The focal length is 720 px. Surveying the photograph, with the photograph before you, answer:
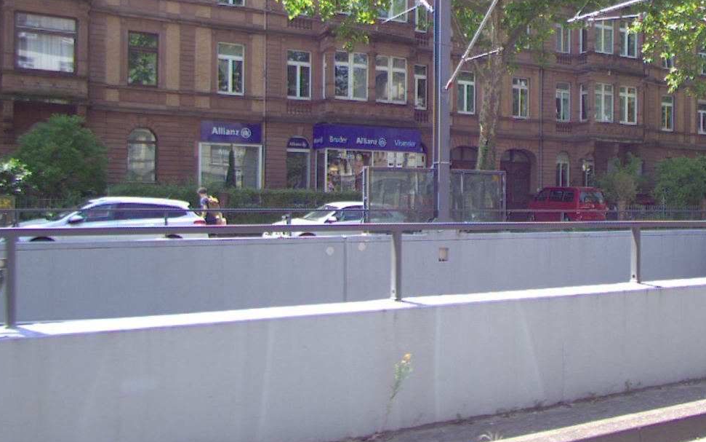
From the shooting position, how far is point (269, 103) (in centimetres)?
3249

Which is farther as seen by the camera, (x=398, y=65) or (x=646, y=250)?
(x=398, y=65)

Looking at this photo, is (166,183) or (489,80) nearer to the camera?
(489,80)

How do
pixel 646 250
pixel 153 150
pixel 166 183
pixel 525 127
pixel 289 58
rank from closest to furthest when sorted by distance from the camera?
pixel 646 250 < pixel 166 183 < pixel 153 150 < pixel 289 58 < pixel 525 127

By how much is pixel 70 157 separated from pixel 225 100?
859cm

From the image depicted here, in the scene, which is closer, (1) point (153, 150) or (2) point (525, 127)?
(1) point (153, 150)

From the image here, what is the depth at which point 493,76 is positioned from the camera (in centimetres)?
2202

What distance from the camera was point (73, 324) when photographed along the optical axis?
10993mm

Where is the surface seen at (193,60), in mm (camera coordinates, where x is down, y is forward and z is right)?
(-6617, 31358, -6732)

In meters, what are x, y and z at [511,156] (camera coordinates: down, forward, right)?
(-3.43, 38.99, 8.84)

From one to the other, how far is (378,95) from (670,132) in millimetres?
21221

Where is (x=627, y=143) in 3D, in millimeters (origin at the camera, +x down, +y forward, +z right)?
(-4407, 40765, 16275)

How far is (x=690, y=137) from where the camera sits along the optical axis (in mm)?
44052

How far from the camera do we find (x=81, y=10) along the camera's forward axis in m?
28.3

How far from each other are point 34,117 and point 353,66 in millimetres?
13542

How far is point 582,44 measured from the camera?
3872cm

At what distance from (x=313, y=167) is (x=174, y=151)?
6074mm

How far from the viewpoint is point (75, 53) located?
28.2 metres

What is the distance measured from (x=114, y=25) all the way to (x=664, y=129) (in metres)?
32.1

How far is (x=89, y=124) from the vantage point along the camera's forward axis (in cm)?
2960

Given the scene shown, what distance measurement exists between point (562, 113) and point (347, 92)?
14069 millimetres

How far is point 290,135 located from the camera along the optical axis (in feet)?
109

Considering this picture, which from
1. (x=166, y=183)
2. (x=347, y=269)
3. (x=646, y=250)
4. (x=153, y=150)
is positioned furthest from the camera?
(x=153, y=150)
